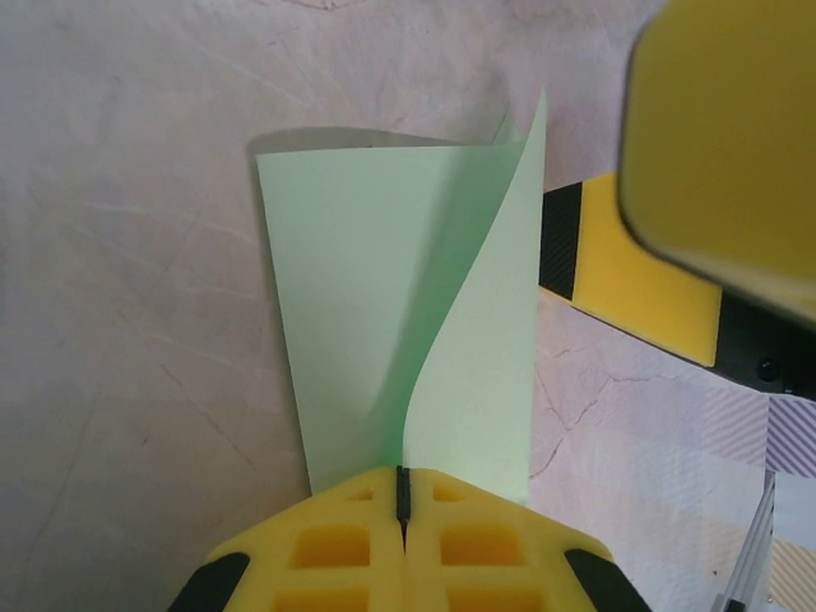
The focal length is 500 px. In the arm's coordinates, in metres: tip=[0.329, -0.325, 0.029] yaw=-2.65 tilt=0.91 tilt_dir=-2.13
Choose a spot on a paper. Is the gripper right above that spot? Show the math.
Paper: pixel (406, 245)
Where the gripper would land: (371, 484)
Error right in the picture ≈ 0.004 m
Error up in the picture ≈ 0.047 m
Picture right, in the arm's axes = (cos(yaw), sin(yaw)) = (cos(-2.65), sin(-2.65)) = (-0.882, -0.472)
Picture up, in the arm's axes = (-sin(yaw), cos(yaw)) = (0.472, -0.882)
Move = error right · picture right + error up · picture up = 0.004 · (-0.882, -0.472) + 0.047 · (0.472, -0.882) = (0.019, -0.043) m
New position = tip + move = (0.329, -0.325) + (0.019, -0.043) = (0.348, -0.368) m
Distance to move = √(0.019² + (-0.043)²) = 0.047 m
Lined up (within 0.02 m)? 0.047 ≥ 0.02, so no
